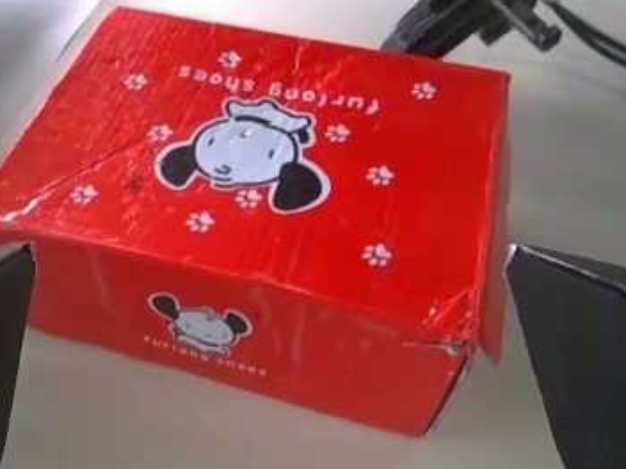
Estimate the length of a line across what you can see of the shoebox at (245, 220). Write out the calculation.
Physical size ≈ 17.0 cm
Edges: (218, 381), (278, 34)
Size in pixels = √((278 − 218)² + (381 − 34)²) = 352 px
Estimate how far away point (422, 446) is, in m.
0.301
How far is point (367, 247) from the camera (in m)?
0.270
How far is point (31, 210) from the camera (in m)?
0.289
